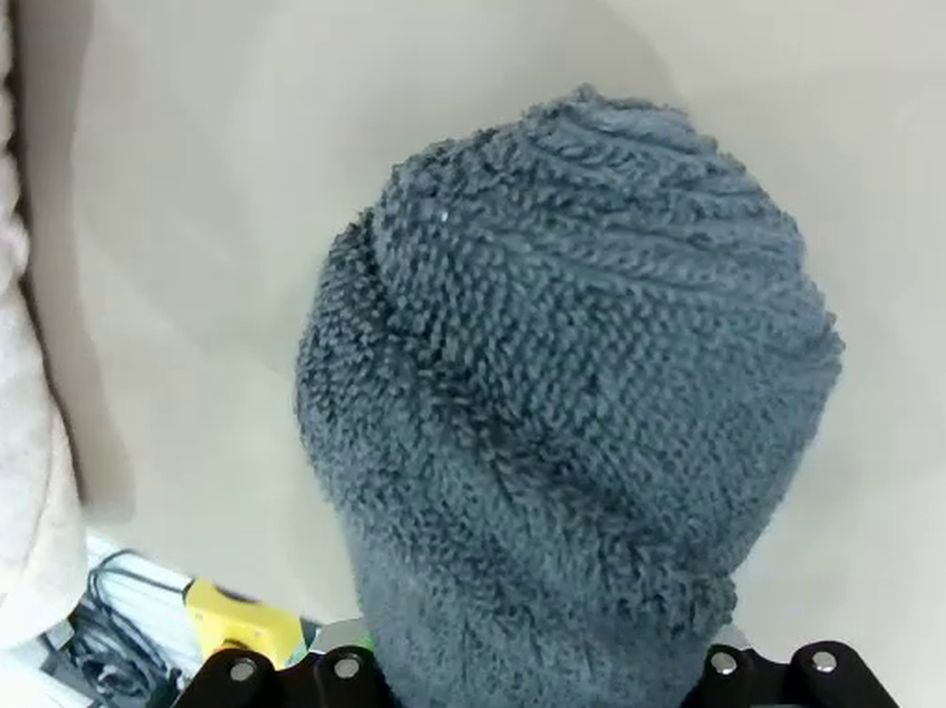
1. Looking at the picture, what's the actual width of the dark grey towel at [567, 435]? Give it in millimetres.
Close to 74mm.
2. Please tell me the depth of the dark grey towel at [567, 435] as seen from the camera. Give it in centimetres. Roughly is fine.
About 8cm from the camera.
